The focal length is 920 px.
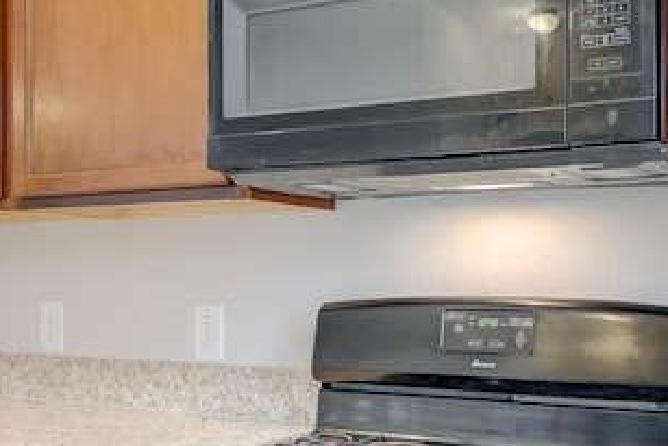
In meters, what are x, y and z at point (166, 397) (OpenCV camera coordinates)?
(-0.37, 0.39, 2.06)

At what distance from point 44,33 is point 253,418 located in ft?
2.84

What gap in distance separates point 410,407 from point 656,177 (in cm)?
61

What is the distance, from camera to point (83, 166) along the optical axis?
5.95 ft

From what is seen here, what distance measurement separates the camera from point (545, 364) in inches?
59.2

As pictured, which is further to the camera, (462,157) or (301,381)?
(301,381)

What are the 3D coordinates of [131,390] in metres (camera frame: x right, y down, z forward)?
(-0.45, 0.38, 2.11)

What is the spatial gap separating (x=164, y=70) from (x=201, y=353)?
63cm

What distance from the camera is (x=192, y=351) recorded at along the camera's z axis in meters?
2.04

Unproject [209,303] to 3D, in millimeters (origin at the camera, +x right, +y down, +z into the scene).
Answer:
(-266, 176, 2026)

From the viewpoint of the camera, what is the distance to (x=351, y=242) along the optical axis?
1.84m

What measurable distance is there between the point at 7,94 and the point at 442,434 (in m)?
1.10

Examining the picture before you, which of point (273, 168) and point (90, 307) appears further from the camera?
point (90, 307)

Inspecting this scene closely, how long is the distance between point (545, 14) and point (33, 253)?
151cm

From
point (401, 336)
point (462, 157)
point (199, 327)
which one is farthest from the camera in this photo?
point (199, 327)

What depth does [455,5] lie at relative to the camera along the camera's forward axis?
1.35 m

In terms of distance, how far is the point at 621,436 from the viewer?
4.69 feet

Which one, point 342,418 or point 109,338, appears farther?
point 109,338

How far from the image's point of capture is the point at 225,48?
1.57 metres

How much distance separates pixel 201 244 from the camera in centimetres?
205

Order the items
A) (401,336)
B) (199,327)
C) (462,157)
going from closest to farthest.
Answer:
1. (462,157)
2. (401,336)
3. (199,327)

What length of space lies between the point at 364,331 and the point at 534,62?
65cm

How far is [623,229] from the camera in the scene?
1.54 metres
